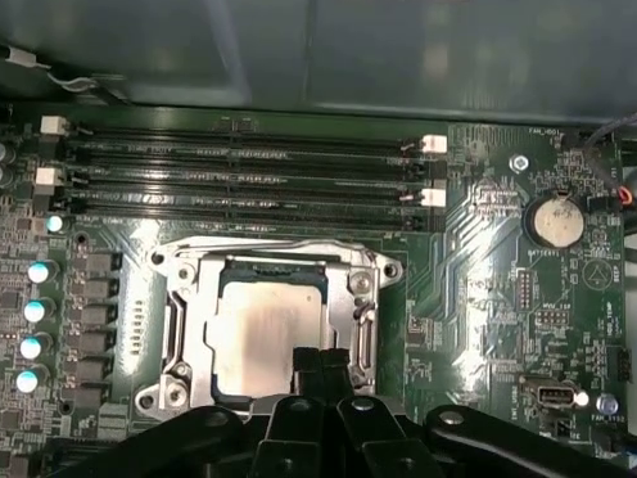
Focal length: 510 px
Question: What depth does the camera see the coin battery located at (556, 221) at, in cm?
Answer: Approximately 20.2 centimetres.

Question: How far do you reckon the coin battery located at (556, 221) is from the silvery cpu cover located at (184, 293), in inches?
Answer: They're about 5.9 inches apart.

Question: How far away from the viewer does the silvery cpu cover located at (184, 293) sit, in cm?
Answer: Maybe 20.1 centimetres.

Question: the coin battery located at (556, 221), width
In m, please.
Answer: Around 0.024 metres across.

